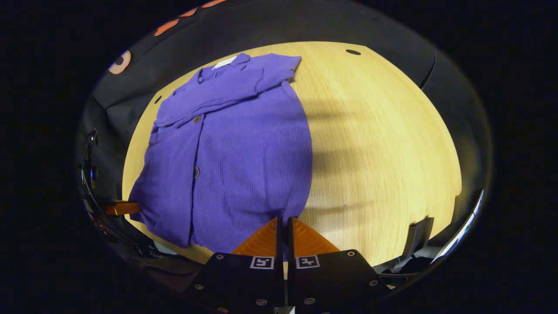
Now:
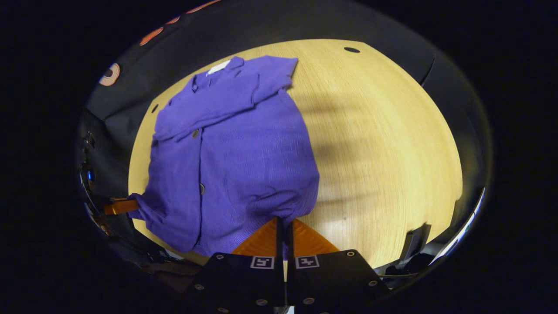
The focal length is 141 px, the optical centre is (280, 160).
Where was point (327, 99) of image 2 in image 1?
[327, 92]
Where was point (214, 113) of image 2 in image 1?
[218, 100]
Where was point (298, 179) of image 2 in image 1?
[296, 163]
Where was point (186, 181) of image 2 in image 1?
[181, 165]
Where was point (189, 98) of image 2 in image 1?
[194, 88]
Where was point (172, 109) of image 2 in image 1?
[176, 98]
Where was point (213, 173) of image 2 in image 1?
[210, 157]
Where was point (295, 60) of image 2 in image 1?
[299, 58]
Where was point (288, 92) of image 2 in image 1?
[291, 85]
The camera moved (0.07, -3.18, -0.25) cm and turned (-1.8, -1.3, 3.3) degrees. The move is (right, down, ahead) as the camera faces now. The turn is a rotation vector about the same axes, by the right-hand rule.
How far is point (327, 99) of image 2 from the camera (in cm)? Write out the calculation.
Same point in image 1: (327, 92)
Lens distortion: too large to triangulate
Estimated depth ≈ 22.6 cm
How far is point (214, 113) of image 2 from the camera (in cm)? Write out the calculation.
Same point in image 1: (218, 100)
Lens distortion: too large to triangulate
Estimated depth ≈ 24.1 cm
